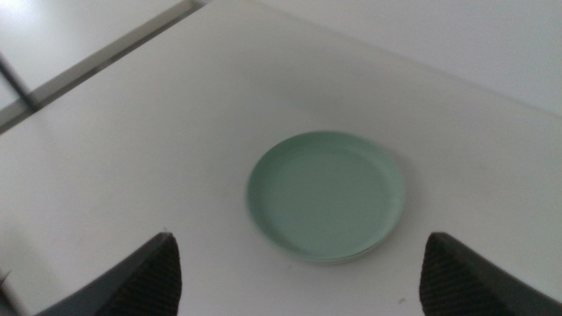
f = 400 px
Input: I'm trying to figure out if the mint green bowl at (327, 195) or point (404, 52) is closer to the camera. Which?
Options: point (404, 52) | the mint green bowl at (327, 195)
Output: the mint green bowl at (327, 195)
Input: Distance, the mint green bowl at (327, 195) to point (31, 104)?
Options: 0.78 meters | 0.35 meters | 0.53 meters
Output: 0.53 meters
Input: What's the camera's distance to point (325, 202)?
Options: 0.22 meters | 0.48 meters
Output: 0.48 meters
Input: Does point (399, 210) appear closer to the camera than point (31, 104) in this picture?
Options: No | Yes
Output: Yes
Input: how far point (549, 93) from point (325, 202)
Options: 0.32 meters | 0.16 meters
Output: 0.32 meters
